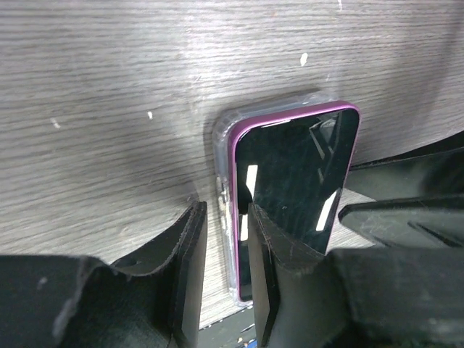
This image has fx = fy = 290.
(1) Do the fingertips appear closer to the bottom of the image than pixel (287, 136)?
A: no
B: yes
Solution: B: yes
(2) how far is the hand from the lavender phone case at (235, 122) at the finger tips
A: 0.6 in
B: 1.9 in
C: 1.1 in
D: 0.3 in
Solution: B: 1.9 in
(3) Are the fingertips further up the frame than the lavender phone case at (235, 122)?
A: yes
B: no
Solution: B: no
